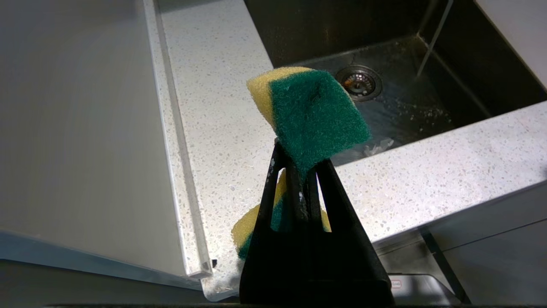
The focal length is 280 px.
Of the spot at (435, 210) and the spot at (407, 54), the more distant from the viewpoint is the spot at (407, 54).
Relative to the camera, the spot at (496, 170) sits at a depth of 14.1 in.
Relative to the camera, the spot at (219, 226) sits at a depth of 13.4 in.
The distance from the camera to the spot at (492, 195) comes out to 13.4 in.
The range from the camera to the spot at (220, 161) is 14.9 in.
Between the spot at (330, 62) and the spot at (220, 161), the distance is 19.6 in.
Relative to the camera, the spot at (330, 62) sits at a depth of 29.1 in.
